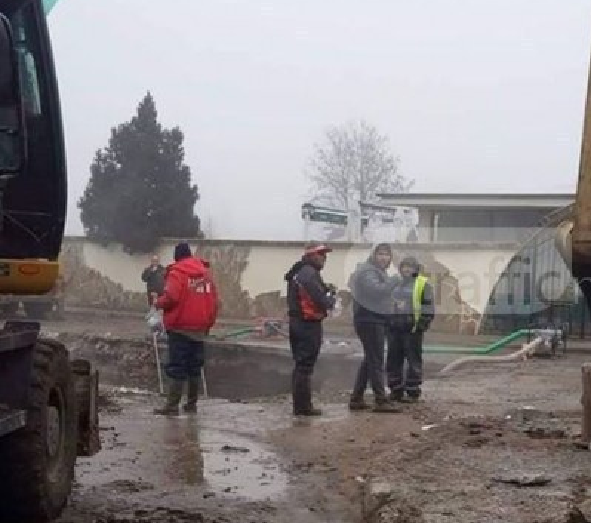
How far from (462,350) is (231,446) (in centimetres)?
964

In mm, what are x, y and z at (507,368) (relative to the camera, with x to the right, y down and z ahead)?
(3101, 1561, 14786)

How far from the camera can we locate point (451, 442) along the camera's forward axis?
776 cm

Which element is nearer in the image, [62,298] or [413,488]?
[413,488]

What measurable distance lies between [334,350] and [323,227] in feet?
57.0

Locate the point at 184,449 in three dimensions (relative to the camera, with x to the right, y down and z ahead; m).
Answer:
(-0.90, 1.52, 8.38)

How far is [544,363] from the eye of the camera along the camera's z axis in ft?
50.4

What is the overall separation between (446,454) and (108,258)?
24335mm

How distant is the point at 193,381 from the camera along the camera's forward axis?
1068 cm

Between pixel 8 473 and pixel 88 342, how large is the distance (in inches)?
606

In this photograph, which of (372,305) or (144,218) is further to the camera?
(144,218)

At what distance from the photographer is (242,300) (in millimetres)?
26738

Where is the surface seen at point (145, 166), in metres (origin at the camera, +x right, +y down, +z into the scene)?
(-5.10, -3.24, 34.78)

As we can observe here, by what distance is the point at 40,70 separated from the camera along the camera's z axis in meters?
5.43

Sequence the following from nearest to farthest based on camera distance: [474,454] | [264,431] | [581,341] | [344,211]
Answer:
[474,454] < [264,431] < [581,341] < [344,211]

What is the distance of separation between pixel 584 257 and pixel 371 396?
600 centimetres

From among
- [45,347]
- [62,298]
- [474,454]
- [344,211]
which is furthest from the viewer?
[344,211]

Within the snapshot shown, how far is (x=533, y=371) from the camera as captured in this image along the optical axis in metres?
14.3

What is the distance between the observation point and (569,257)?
644 centimetres

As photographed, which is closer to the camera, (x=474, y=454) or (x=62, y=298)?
(x=474, y=454)

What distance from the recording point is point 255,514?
244 inches

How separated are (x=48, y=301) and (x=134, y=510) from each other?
71.6ft

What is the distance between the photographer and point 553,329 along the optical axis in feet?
59.9
